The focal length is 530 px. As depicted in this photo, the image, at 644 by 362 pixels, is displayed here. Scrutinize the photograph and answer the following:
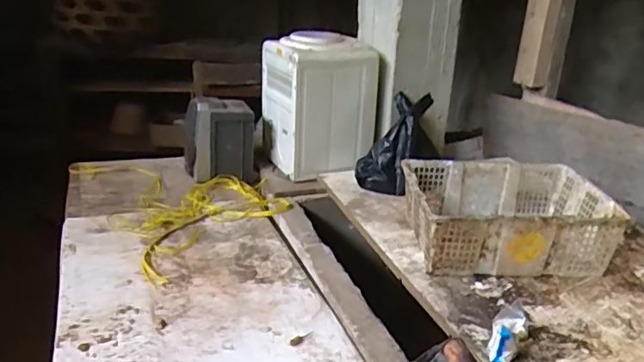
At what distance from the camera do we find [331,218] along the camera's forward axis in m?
1.684

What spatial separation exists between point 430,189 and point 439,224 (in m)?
0.340

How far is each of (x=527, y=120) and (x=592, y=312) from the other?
37.46 inches

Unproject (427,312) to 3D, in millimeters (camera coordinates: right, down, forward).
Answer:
(226, 282, 1129)

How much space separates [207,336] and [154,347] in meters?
0.101

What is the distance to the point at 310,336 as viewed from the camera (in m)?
1.064

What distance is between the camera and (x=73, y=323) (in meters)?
1.054

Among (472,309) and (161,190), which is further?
(161,190)

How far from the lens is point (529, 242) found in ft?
3.928

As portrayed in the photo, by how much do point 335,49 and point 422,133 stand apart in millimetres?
427

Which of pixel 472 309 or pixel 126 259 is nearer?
pixel 472 309

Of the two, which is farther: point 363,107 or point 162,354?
point 363,107

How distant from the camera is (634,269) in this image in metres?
1.286

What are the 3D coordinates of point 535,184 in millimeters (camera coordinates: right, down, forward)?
(612, 11, 1510)

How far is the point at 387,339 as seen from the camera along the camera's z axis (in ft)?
3.454

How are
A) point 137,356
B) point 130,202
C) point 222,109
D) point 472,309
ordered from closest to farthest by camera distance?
point 137,356, point 472,309, point 130,202, point 222,109

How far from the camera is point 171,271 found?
49.55 inches

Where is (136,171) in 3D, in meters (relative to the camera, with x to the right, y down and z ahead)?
(-0.644, -0.034, 1.824)

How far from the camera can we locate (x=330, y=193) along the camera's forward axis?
165.9cm

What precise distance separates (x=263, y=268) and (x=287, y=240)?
14.2cm

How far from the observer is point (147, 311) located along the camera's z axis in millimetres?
1110

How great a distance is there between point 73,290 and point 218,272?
0.321m

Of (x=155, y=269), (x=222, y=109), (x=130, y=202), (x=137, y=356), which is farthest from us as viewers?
(x=222, y=109)
